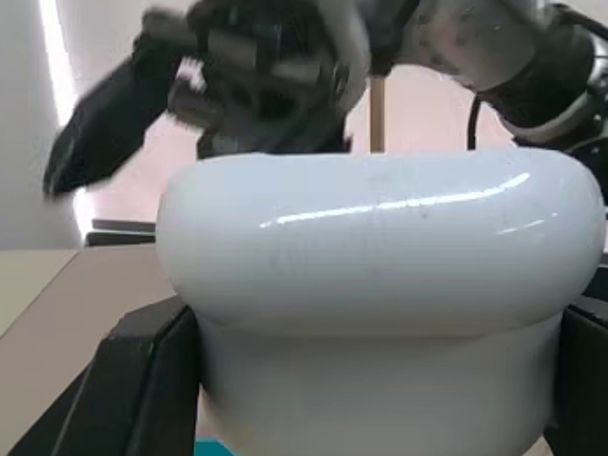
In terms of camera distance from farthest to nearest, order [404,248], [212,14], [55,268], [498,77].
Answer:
[55,268], [498,77], [212,14], [404,248]

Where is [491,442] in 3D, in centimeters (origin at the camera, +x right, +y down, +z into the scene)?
(2.5, 2.9, 9.1)

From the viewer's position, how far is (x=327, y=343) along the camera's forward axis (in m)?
0.09

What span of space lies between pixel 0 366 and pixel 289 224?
0.48 metres

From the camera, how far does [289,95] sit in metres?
0.24

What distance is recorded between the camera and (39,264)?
686 millimetres

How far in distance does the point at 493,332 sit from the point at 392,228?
19mm

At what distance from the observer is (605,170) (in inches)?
14.19

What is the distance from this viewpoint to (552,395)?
9.4cm

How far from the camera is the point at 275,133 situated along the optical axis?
9.73 inches

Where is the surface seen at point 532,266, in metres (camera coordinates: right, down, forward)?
(0.026, 0.004, 0.077)

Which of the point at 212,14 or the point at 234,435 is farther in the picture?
the point at 212,14

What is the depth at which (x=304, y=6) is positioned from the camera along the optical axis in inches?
9.08

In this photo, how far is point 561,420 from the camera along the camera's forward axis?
93mm

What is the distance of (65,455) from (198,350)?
0.03m

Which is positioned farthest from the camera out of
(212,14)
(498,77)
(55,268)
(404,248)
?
(55,268)

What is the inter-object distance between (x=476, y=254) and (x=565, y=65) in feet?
0.96

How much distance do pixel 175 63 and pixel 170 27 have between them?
12 mm

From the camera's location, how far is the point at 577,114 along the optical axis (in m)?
0.35

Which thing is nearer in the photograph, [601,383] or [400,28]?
[601,383]

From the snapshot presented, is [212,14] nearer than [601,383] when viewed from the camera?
No

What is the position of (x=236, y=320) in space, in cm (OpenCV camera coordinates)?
(-0.8, 1.1, 8.4)
